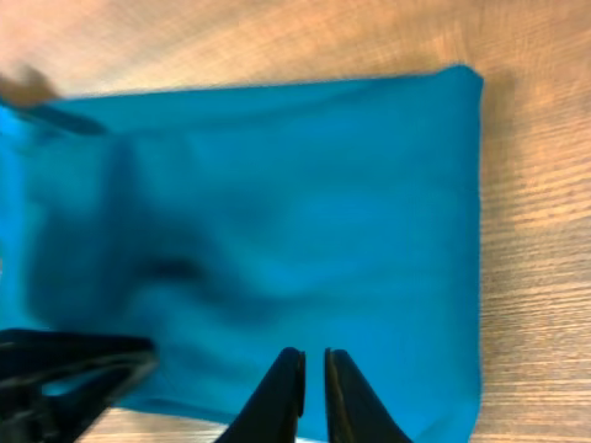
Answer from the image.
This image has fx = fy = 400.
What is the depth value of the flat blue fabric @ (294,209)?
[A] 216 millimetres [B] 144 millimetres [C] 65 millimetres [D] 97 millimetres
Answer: [A] 216 millimetres
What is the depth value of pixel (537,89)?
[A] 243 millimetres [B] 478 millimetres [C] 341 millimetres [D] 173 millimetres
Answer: [D] 173 millimetres
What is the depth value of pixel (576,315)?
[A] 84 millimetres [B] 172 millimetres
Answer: [B] 172 millimetres
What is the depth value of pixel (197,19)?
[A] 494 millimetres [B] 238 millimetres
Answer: [B] 238 millimetres
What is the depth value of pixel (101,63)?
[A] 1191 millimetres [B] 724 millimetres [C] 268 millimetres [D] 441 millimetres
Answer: [C] 268 millimetres
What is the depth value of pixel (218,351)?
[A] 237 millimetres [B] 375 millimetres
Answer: [A] 237 millimetres
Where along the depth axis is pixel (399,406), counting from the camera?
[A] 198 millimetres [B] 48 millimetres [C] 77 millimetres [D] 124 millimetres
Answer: [A] 198 millimetres
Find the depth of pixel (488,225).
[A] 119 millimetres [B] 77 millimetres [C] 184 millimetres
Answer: [C] 184 millimetres
